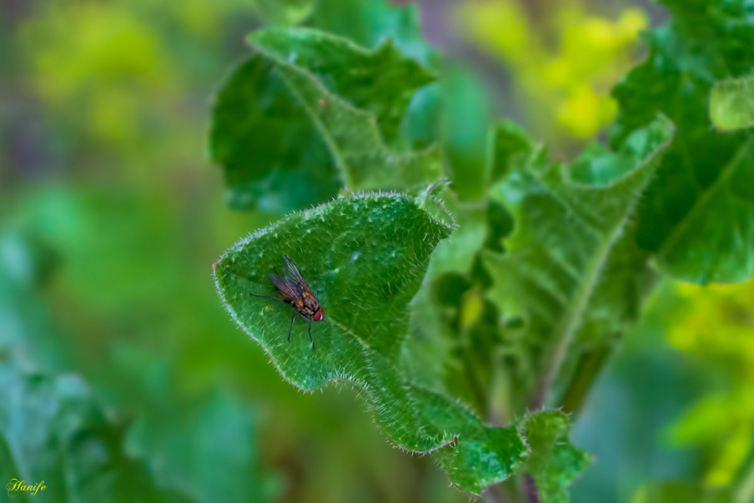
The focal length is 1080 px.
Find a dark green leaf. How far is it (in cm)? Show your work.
Location: (364, 323)
Edges: (282, 221), (490, 481)
Size in pixels = sqrt((490 - 282)^2 + (481 - 221)^2) = 333 px
Real size ≈ 2.8 cm
Distance from the camera = focal length * real size / size in pixels = 1080 * 2.8 / 333 = 9.1 cm
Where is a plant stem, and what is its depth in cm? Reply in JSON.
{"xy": [585, 378], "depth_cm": 12.0}
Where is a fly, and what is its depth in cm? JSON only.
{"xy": [295, 294], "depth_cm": 9.2}
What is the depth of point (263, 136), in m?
0.122
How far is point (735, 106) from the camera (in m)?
0.098
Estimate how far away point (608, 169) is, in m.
0.105
